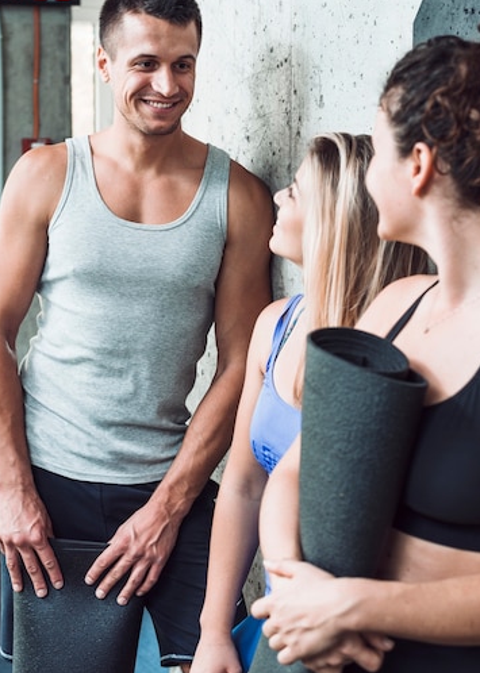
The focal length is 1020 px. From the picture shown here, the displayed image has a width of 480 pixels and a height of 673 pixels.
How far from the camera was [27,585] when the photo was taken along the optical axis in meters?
1.99

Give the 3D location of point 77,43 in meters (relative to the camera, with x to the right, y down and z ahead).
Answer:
(-0.89, -1.61, 5.55)

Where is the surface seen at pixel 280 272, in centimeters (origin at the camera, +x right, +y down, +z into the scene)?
(8, -13, 204)

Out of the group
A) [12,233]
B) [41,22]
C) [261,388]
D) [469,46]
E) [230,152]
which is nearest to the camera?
[469,46]

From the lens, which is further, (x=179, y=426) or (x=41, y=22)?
(x=41, y=22)

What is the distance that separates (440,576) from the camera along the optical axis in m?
1.05

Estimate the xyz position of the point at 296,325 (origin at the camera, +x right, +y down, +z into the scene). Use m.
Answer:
(0.09, -0.02, 1.57)

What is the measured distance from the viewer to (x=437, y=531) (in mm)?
1051

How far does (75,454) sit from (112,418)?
0.11 meters

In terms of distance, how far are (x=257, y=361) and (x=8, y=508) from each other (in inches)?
25.3

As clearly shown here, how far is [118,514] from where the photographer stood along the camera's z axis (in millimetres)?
2000

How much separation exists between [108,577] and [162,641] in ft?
0.54

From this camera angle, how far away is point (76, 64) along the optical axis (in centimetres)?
548

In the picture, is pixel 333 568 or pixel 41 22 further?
pixel 41 22

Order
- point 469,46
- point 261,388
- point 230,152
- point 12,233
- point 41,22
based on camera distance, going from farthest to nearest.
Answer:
point 41,22, point 230,152, point 12,233, point 261,388, point 469,46

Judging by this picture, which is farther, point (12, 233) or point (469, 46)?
point (12, 233)

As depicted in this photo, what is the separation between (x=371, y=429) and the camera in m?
1.01

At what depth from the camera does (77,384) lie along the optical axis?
1.98 meters

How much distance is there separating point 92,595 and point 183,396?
424 millimetres

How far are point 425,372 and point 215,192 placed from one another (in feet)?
3.22

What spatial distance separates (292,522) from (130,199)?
38.5 inches

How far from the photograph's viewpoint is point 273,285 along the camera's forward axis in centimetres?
208

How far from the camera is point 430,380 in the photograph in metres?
1.07
